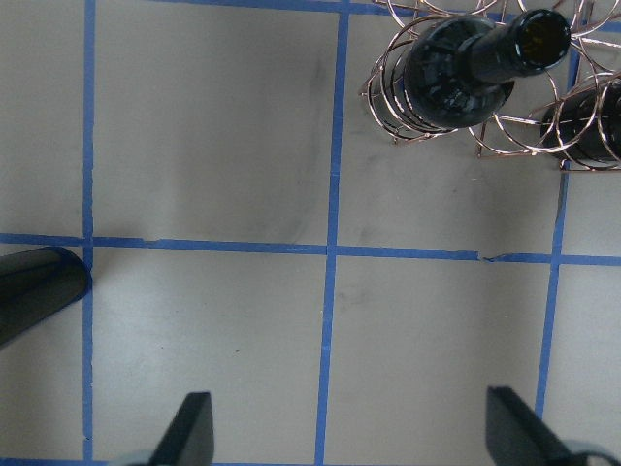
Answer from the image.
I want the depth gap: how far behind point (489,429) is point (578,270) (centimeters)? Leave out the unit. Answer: 32.9
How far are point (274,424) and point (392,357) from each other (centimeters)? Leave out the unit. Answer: 14.5
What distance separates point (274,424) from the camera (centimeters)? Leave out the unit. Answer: 47.7
